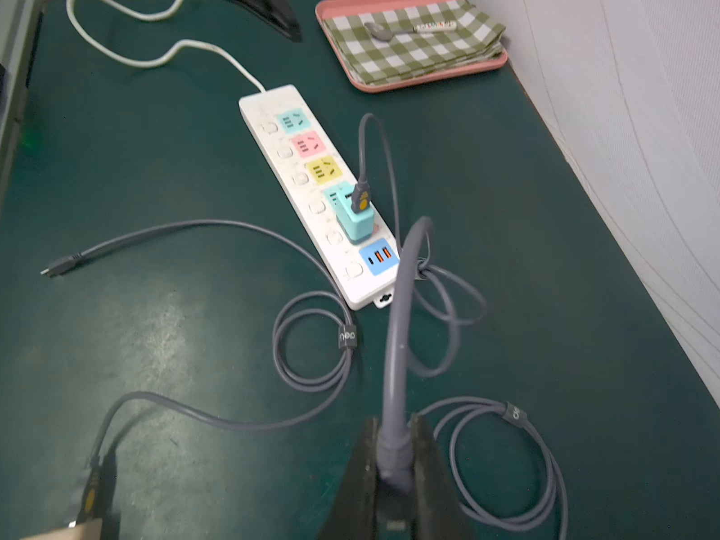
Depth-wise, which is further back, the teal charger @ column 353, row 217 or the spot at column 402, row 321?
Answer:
It's the teal charger @ column 353, row 217.
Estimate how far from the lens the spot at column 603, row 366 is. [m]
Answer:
0.340m from the camera.
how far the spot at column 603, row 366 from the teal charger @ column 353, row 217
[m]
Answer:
Roughly 0.340m in a straight line.
